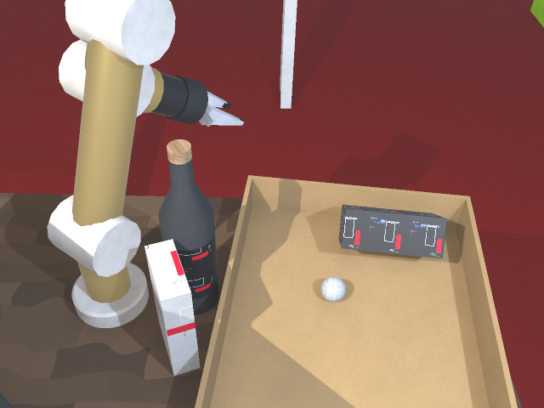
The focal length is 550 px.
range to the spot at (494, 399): 29.3 in.
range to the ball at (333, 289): 33.9 in.
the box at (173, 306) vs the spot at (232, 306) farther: The spot at (232, 306).
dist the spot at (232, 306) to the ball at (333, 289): 6.4 in.
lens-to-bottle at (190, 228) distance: 29.1 in.
